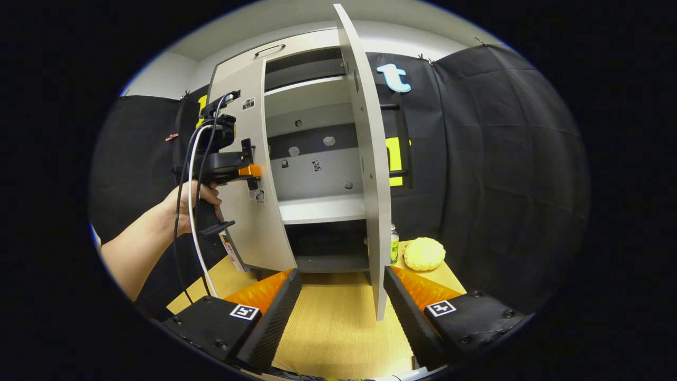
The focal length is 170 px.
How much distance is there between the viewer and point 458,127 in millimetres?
752

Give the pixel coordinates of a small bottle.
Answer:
[394,246]

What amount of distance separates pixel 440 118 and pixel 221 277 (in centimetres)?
158.1

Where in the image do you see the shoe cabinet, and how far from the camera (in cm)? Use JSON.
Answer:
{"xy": [317, 159], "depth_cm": 70.1}

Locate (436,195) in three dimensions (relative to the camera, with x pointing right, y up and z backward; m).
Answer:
(0.596, -0.005, -0.929)

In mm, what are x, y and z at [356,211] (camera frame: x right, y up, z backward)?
(50, -55, -492)

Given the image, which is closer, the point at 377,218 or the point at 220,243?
the point at 377,218

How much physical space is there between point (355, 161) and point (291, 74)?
0.533 meters

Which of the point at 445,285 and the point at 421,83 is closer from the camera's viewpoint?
the point at 445,285

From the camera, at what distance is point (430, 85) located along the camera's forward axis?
78.3 cm

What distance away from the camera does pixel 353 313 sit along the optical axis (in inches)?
15.51

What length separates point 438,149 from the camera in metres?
0.867

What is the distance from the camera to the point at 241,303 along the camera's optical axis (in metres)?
0.076

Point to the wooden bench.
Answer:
[333, 328]

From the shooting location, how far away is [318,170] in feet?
2.343

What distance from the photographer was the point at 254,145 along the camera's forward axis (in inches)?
13.05

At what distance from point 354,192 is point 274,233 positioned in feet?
1.331

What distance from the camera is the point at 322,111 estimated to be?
0.646 metres

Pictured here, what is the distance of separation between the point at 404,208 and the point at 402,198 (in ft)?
0.222
